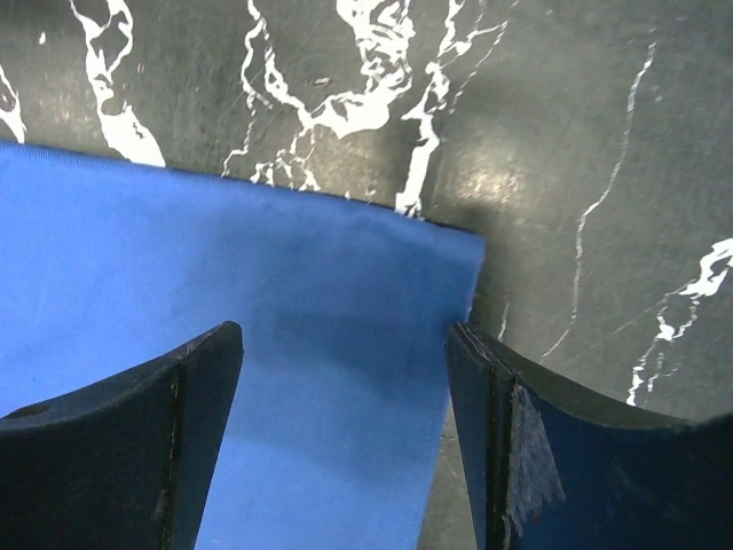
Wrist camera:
axial distance tip to the cloth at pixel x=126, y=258:
3.0 cm
lateral correction for the cloth:
left
